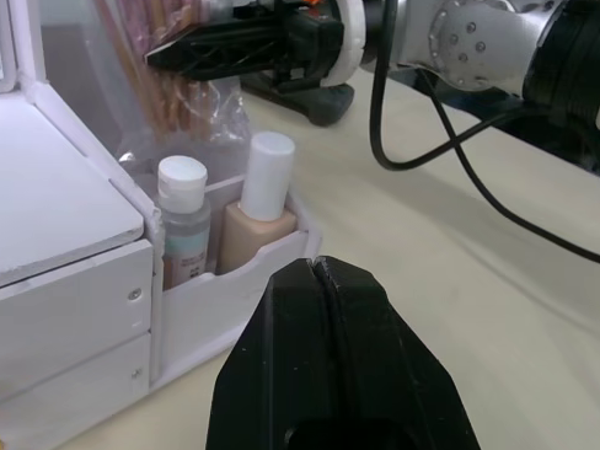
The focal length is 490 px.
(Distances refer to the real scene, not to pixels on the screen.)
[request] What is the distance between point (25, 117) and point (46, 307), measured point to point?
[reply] My estimate is 11.4 centimeters.
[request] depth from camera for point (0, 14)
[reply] It's roughly 22.2 centimeters from the lens.
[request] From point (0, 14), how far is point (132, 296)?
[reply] I get 15.2 centimeters.
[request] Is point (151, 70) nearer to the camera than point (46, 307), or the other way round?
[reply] Point (46, 307) is in front.
